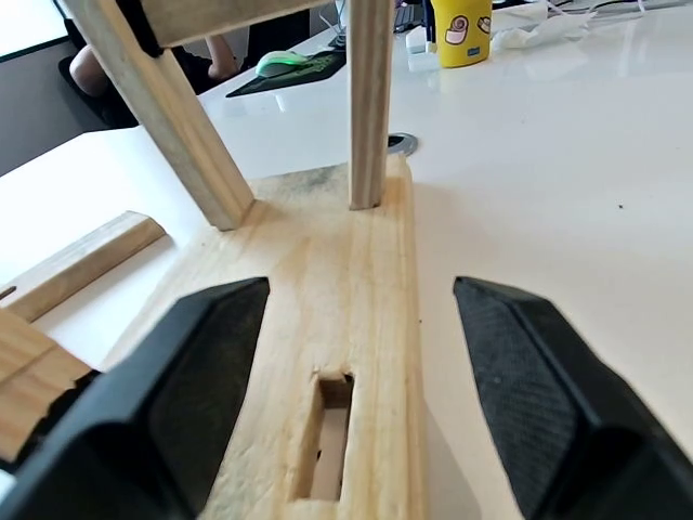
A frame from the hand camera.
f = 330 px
Q1. So how far away from us is pixel (526, 491) in this picture?
A1. 63 millimeters

Q2. So how far away from us is pixel (556, 315) in this picture?
A2. 67 millimeters

Q3. So how far away from us is pixel (182, 26) in this picture?
A3. 151 millimeters

Q4. So how far away from us is pixel (417, 147) in this picture?
A4. 290 millimeters

